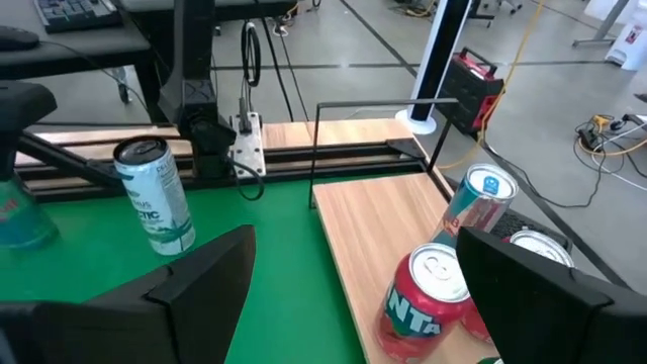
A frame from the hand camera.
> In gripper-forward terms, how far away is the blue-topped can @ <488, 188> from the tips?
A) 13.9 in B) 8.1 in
B
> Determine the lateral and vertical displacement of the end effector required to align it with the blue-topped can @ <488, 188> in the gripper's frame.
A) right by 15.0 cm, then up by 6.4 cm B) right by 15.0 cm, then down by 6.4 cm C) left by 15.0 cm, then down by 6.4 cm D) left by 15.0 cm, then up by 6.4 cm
B
